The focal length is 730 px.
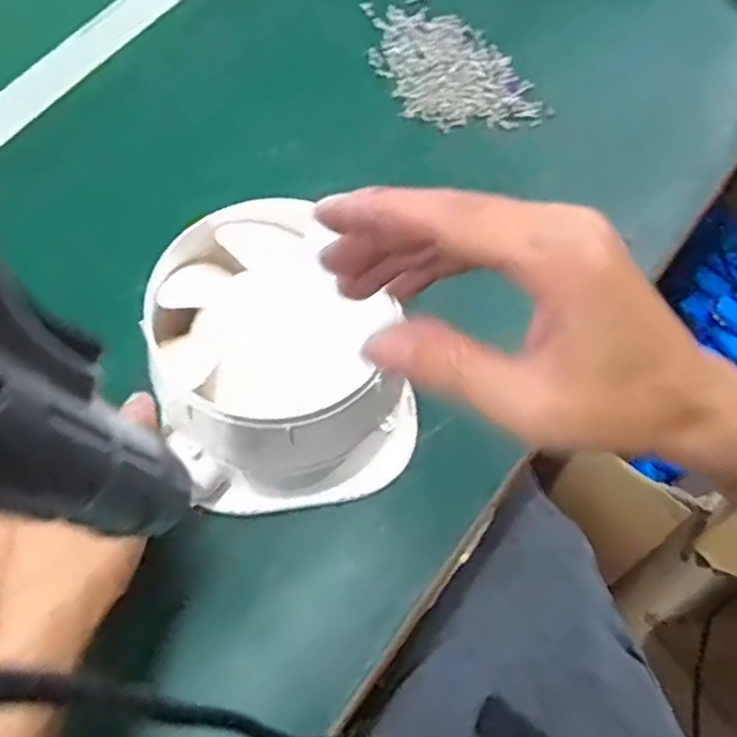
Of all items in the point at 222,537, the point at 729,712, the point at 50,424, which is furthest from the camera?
the point at 729,712

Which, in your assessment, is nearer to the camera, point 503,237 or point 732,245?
point 503,237

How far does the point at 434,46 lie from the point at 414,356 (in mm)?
372

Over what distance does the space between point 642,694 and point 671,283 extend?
2.112 feet

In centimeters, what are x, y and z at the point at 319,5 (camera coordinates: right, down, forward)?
(-3.6, -26.9, 53.7)

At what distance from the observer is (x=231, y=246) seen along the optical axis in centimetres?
34.9

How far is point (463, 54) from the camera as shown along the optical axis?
20.20 inches

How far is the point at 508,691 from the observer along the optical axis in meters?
0.501

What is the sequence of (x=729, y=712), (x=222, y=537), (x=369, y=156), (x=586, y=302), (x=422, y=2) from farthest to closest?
(x=729, y=712) > (x=422, y=2) > (x=369, y=156) > (x=222, y=537) > (x=586, y=302)

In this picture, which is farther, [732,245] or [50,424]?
[732,245]

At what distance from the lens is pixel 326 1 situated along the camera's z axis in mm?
540

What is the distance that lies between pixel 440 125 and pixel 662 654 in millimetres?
859

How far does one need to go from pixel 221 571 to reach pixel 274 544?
32mm

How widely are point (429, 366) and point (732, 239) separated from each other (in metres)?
0.955

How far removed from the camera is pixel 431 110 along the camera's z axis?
49.8 centimetres

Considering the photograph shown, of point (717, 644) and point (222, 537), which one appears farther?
point (717, 644)

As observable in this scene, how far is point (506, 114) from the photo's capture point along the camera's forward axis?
1.621 feet

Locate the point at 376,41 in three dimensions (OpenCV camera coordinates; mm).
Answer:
(5, -236, 523)

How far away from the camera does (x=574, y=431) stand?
0.215 metres

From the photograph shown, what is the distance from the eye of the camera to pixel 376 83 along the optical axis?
0.508 meters

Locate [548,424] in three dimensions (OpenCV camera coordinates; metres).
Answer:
(0.054, 0.017, 0.217)

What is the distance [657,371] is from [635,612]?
97.3 cm

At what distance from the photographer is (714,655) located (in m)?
0.995
